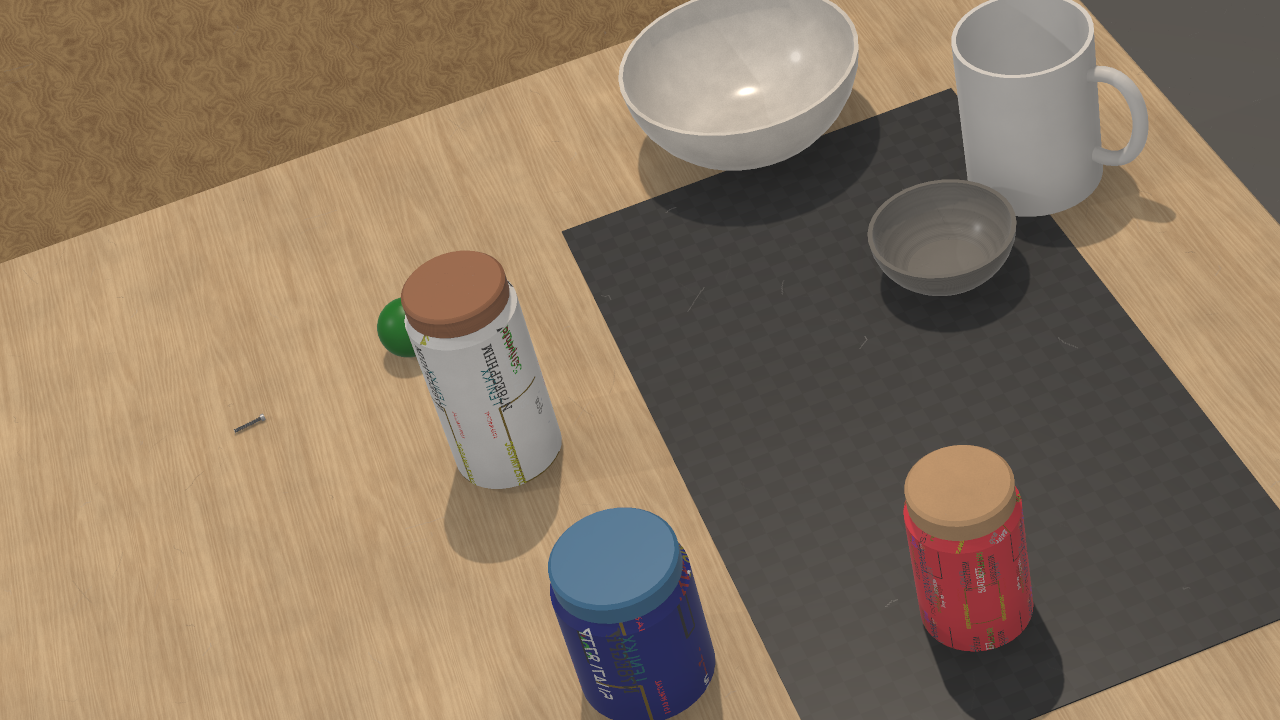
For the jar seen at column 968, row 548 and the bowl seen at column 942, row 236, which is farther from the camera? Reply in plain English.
My answer is the bowl.
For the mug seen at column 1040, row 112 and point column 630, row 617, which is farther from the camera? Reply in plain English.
My answer is the mug seen at column 1040, row 112.
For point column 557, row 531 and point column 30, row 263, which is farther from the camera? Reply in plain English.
My answer is point column 30, row 263.
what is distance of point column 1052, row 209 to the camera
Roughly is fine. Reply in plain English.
That's 1.4 m.
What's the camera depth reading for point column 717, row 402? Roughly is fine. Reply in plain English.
1.4 m from the camera.
